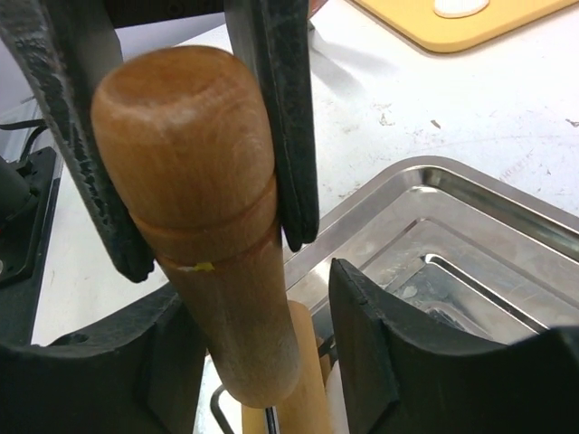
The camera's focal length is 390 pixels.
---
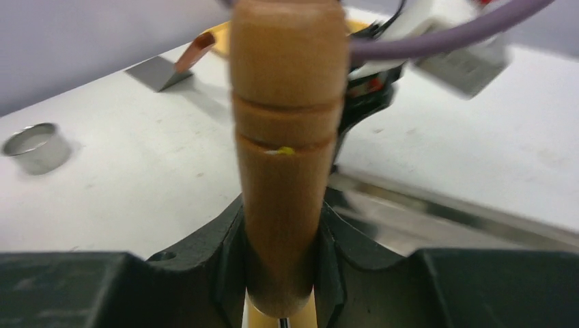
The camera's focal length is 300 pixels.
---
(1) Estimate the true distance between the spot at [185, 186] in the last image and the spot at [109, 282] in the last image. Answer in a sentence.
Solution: Between the spot at [185, 186] in the last image and the spot at [109, 282] in the last image, the distance is 25.5 centimetres.
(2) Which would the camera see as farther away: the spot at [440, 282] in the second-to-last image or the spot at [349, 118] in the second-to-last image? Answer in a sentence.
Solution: When the spot at [440, 282] in the second-to-last image and the spot at [349, 118] in the second-to-last image are compared by camera distance, the farther is the spot at [349, 118] in the second-to-last image.
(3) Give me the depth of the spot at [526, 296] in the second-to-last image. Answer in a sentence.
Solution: Relative to the camera, the spot at [526, 296] in the second-to-last image sits at a depth of 20.9 centimetres.
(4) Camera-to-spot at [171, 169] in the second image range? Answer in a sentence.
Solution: From the lens, the spot at [171, 169] in the second image is about 29.5 centimetres away.
